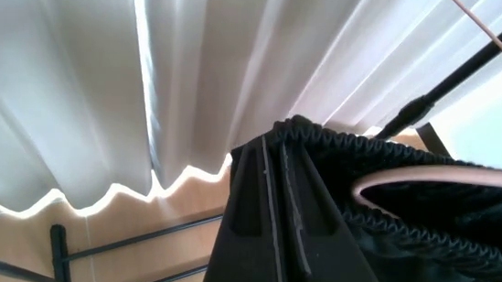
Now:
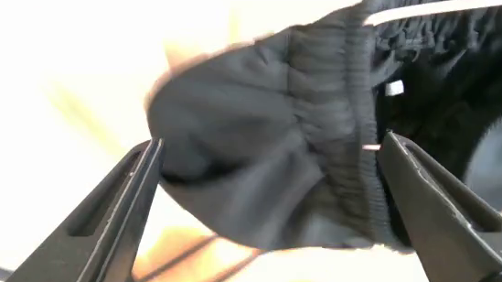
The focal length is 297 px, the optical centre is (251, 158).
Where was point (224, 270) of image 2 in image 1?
[173, 271]
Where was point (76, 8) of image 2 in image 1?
out of view
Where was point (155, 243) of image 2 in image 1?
[104, 217]
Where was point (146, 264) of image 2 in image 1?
[86, 238]
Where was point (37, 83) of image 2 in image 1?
out of view
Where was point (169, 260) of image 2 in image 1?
[114, 241]
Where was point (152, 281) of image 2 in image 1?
[84, 260]
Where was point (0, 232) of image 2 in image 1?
out of view
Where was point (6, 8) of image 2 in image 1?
out of view
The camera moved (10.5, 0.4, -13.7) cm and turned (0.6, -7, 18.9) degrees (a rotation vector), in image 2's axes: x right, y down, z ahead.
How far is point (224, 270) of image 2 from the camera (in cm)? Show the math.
Same point in image 1: (173, 271)
Lens distortion: small
Corrected for the turn = (173, 271) rotated by (-0.6, 7, -18.9) degrees = (250, 286)
Parallax in x = 250 − 224 = 26 px
Pixels from centre = 250 − 251 = -1 px
Depth = (focal length × move right − pixels from centre × move ahead) / parallax = (297 × 10.5 − (-1) × (-13.7)) / 26 = (3118.5 − 13.7) / 26 = 3104.8 / 26 = 119.4 cm
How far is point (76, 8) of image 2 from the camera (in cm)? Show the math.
Same point in image 1: out of view, so can't triangulate
Depth ≈ 49.0 cm
